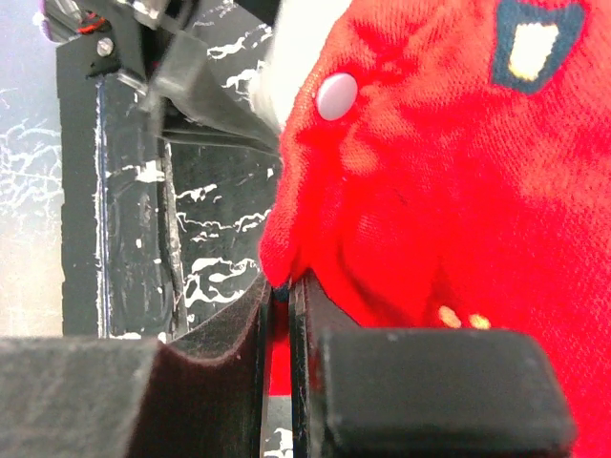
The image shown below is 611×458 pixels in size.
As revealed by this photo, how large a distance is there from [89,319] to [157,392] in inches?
15.11

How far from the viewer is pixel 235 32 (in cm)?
34.8

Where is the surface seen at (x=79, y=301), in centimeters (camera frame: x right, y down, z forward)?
(-22.2, 6.8, 36.5)

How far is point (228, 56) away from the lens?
347 millimetres

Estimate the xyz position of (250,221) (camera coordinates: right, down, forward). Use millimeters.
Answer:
(-47, -9, 318)

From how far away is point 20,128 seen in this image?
16.83 inches

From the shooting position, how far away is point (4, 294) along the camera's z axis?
402 millimetres

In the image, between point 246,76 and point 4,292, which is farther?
point 4,292

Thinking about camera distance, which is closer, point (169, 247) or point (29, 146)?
point (169, 247)

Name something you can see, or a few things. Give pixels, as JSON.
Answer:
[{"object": "white snap button", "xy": [335, 95]}]

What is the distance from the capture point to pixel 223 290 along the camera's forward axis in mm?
318

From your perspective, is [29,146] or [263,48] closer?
[263,48]

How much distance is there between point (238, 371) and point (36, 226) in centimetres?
43.8

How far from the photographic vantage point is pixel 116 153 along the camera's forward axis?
377mm

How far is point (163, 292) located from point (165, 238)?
50mm

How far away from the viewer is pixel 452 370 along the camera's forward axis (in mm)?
32

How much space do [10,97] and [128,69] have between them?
374 millimetres

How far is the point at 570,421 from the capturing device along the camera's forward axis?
30mm
